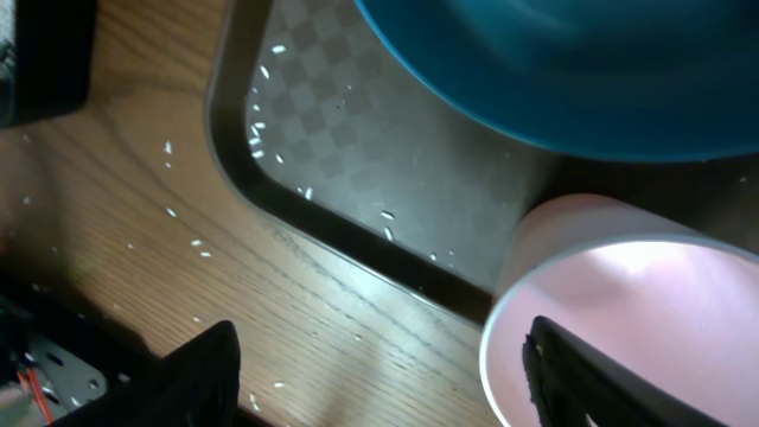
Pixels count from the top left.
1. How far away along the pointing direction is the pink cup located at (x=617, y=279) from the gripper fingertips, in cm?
Approx. 7.0 cm
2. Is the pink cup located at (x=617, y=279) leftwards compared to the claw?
No
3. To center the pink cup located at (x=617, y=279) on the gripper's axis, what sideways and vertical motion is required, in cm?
Right by 10.6 cm and down by 2.6 cm
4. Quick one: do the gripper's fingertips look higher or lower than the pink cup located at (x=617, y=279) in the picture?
Lower
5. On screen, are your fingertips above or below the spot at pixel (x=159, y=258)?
Below
